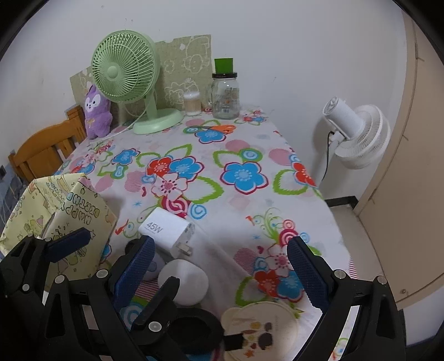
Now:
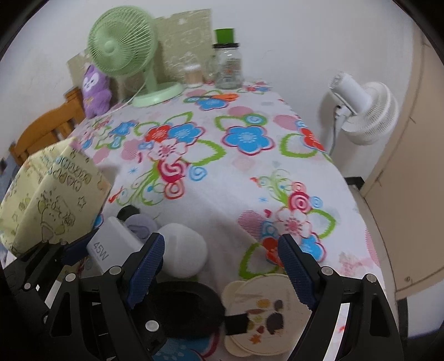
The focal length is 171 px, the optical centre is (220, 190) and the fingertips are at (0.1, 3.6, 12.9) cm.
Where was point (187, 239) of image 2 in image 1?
[190, 272]
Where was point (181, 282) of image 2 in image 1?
[186, 309]
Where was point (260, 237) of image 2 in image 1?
[253, 271]
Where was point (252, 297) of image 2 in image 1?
[247, 320]
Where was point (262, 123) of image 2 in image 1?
[257, 159]
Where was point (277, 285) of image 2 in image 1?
[267, 311]
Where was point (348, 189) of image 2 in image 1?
[334, 222]
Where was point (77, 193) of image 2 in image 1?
[87, 227]
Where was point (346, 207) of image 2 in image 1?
[331, 240]
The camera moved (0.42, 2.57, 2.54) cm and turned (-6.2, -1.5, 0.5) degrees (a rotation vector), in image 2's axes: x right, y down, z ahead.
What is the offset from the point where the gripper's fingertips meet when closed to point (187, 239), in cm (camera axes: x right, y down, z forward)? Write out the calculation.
Same point in image 1: (190, 272)
Lens distortion: too large to triangulate
Estimated depth ≈ 14.5 cm
Right of the camera ≈ -2.9 cm
Down from the camera ≈ 4.3 cm
From the fingertips = (right, down, depth) - fingertips = (-2.9, 4.3, 14.5) - (0.1, 3.6, 12.9) = (-3.0, 0.7, 1.6) cm
Is that point where the fingertips would close? maybe
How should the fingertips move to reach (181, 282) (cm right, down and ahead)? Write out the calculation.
Same point in image 1: (186, 309)
Lens distortion: too large to triangulate
Estimated depth ≈ 12.8 cm
Right of the camera ≈ -3.4 cm
Down from the camera ≈ 7.9 cm
From the fingertips = (right, down, depth) - fingertips = (-3.4, 7.9, 12.8) - (0.1, 3.6, 12.9) = (-3.5, 4.3, -0.1) cm
Is that point where the fingertips would close? no
